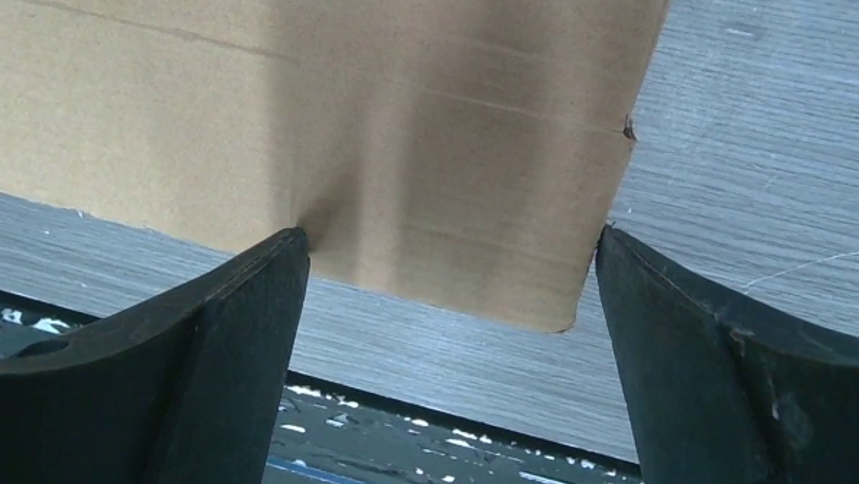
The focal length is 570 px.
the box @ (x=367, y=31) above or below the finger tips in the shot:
Above.
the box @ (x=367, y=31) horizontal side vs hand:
Left.
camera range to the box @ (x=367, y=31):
125 millimeters.
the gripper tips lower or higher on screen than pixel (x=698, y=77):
Lower.
